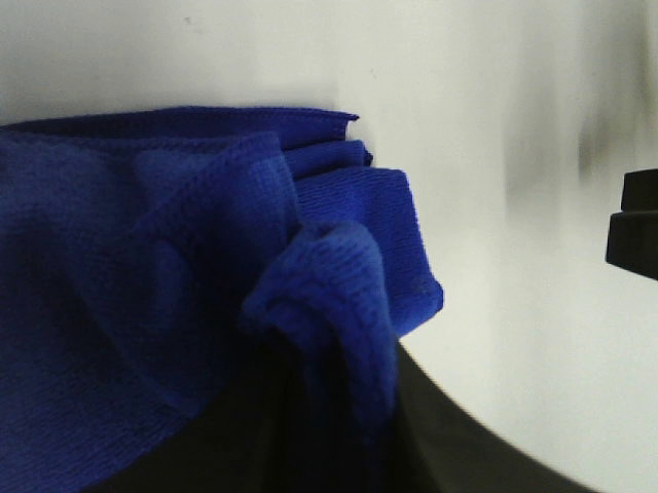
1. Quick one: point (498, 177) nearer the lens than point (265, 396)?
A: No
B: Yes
A
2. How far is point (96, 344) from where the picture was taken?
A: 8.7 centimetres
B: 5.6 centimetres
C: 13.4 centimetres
C
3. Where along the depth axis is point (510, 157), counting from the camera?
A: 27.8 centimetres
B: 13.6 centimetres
A
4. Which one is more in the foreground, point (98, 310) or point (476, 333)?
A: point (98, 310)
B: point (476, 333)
A
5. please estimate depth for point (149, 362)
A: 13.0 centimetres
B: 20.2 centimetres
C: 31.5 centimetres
A
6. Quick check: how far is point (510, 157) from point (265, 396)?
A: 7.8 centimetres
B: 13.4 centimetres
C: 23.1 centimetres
C
